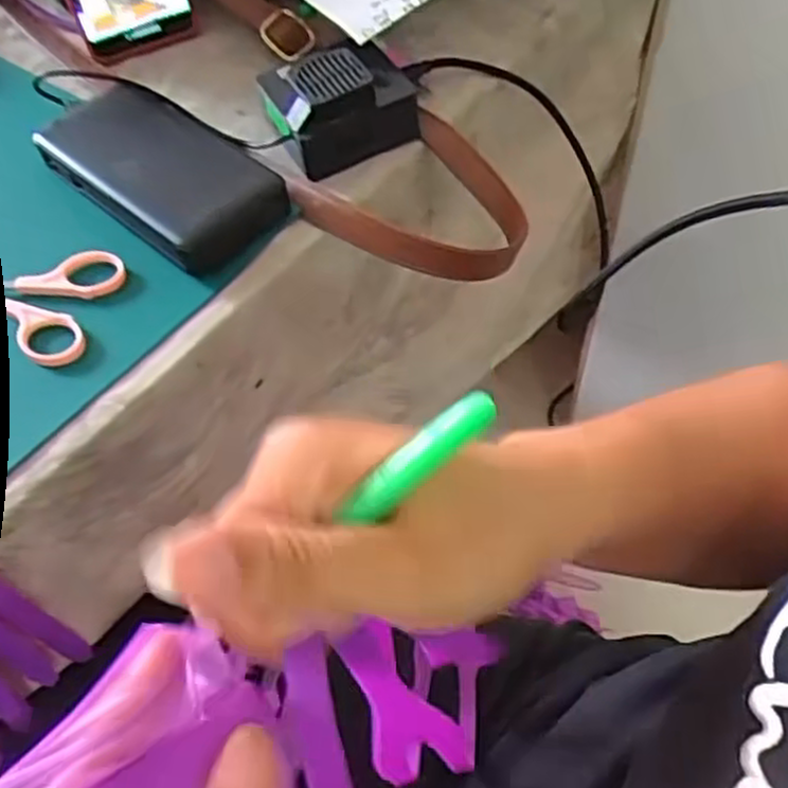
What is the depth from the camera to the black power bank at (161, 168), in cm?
46.3
